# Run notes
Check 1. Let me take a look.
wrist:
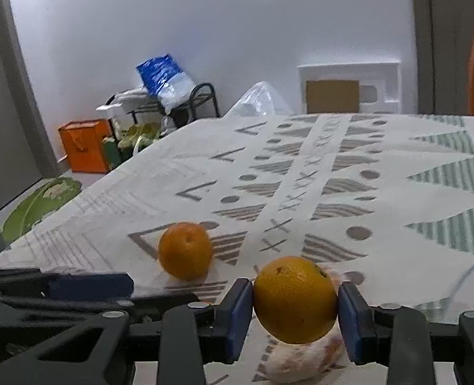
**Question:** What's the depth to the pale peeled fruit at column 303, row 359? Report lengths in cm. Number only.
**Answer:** 19.0

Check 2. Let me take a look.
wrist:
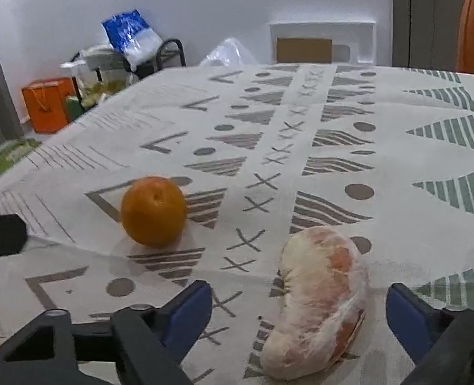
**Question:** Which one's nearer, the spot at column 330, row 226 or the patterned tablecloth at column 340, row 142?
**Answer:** spot at column 330, row 226

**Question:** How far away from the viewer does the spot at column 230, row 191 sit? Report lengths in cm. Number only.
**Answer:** 26.1

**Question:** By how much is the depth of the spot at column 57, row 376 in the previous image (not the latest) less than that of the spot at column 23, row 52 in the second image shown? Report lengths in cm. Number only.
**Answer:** 221.0

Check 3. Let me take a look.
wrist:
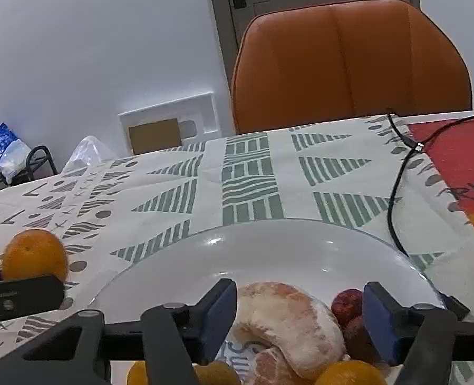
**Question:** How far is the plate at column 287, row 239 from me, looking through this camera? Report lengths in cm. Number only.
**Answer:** 25.8

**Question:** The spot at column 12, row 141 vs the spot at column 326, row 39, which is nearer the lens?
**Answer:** spot at column 326, row 39

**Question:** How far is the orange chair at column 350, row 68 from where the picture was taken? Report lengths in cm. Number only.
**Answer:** 74.6

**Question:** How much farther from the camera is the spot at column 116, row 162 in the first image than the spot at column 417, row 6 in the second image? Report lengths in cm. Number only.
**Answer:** 98.7

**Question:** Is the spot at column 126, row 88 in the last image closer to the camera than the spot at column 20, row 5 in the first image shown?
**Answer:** yes

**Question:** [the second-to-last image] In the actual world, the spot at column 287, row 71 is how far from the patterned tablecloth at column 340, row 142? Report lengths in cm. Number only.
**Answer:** 19.6

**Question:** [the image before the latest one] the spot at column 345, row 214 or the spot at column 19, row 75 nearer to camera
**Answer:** spot at column 345, row 214

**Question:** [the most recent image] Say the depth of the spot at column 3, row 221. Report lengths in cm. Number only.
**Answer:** 48.9

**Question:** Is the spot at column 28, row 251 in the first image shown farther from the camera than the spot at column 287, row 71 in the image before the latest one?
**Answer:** no

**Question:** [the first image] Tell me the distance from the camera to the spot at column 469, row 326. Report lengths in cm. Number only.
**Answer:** 7.5

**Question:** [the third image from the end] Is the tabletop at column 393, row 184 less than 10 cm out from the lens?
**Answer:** no

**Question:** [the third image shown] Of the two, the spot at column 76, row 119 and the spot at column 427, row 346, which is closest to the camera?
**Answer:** spot at column 427, row 346

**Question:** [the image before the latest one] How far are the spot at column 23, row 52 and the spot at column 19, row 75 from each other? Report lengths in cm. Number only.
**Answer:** 15.9

